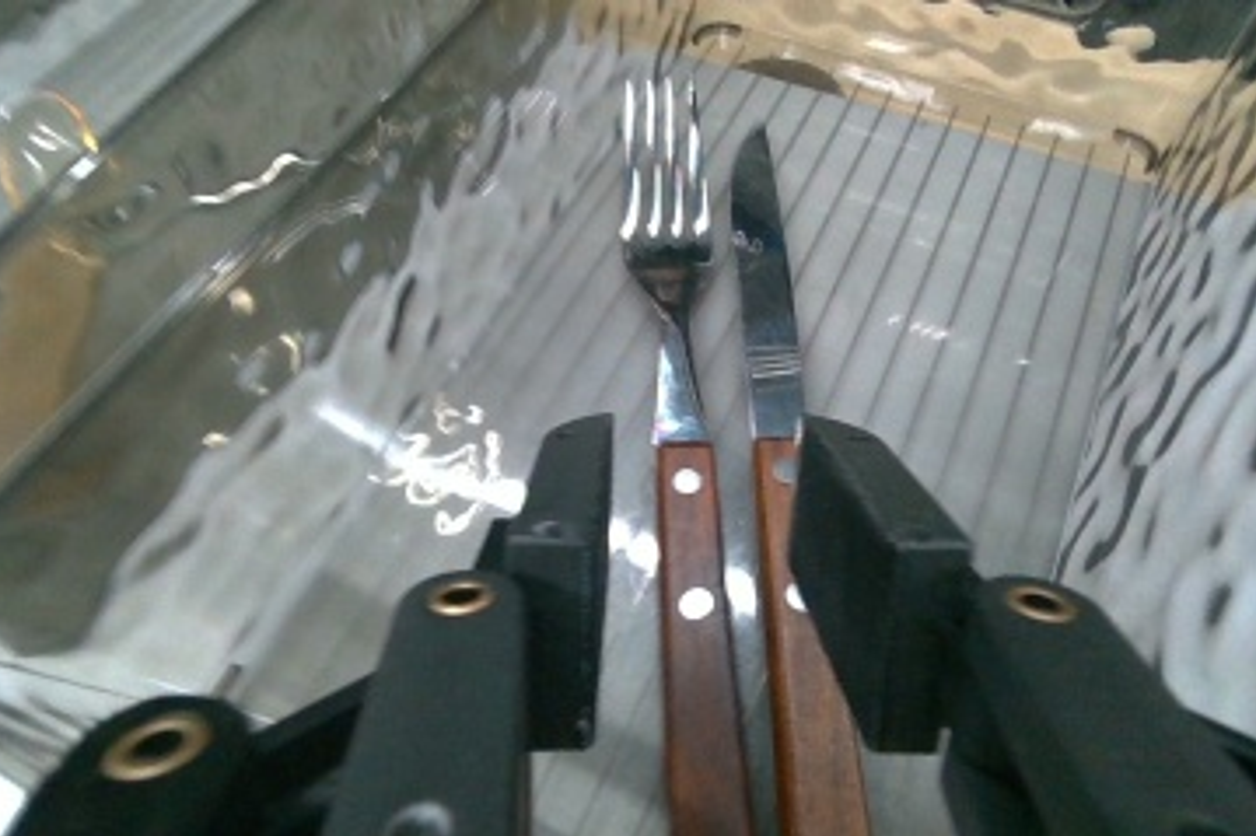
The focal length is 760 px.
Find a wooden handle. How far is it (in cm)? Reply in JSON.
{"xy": [697, 683], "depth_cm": 14.9}
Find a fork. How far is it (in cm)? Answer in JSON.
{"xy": [669, 218], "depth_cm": 21.5}
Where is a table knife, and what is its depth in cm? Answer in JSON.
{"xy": [816, 753], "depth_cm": 13.9}
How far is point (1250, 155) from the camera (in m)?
0.16
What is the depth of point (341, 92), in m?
0.18
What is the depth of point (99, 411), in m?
0.10
